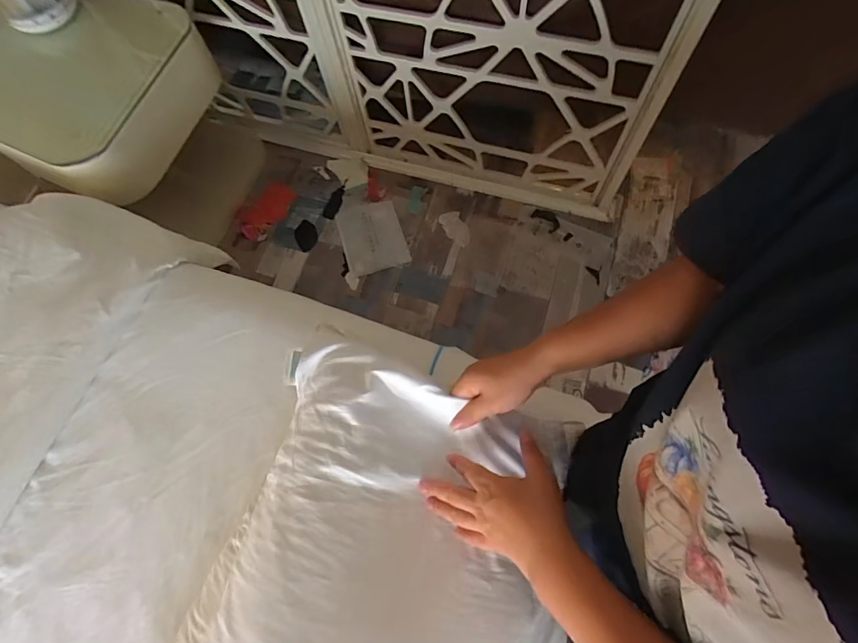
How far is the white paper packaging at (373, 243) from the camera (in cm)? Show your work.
Opposite edges: (360, 202), (379, 271)
Actual span ≈ 25.0 cm
Span in the image = sqrt((379 - 360)^2 + (271 - 202)^2) = 72 px
Focal length ≈ 440 px
Distance from the camera = focal length * actual span / span in the image = 440 * 25.0 / 72 = 152.8 cm
